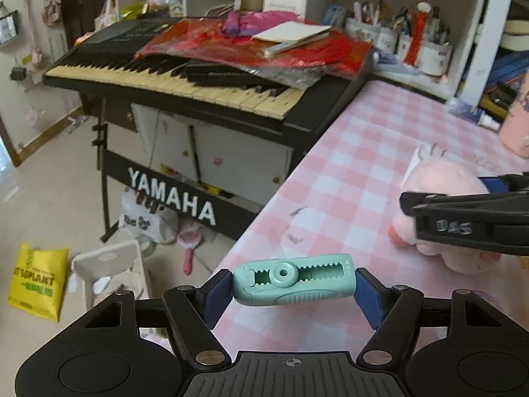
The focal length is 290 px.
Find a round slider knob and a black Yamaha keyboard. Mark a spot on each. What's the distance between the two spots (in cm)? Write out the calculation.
Round slider knob: pixel (283, 273), depth ≈ 14.1 cm
Black Yamaha keyboard: pixel (171, 82), depth ≈ 44.9 cm
Offset in the image plane ≈ 33.6 cm
Depth offset = 44.9 - 14.1 = 30.8 cm
Total distance = √(offset in the image plane² + depth offset²) = √(33.6² + 30.8²) = 45.6 cm
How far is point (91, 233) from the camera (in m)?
1.12
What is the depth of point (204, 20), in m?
0.56
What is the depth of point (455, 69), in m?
0.55
